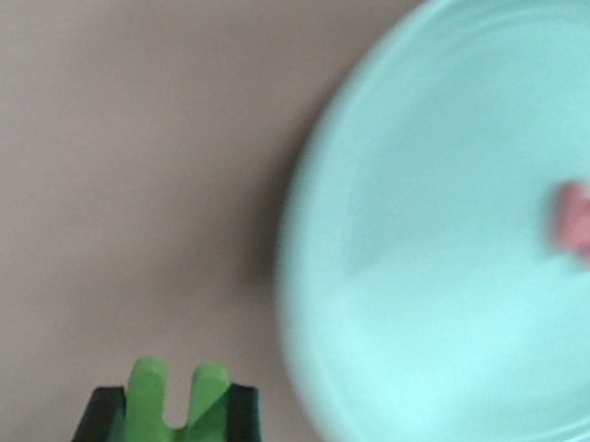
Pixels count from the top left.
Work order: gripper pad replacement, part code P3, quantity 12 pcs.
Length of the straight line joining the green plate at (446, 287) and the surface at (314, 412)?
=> I get 0.066 metres.
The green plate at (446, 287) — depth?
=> The depth is 0.249 metres.
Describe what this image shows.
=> A blurry view looks onto a plain brownish-grey surface, with a pale turquoise dish cut off by the right edge. A small pinkish-red object sits on the dish. Green gripper fingertips with black parts on either side show at the bottom left.
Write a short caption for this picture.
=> Gripper near a turquoise dish
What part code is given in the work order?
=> P3
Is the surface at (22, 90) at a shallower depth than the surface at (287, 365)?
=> yes
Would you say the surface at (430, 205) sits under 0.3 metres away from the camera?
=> yes
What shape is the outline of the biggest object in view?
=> Round, partly cut off
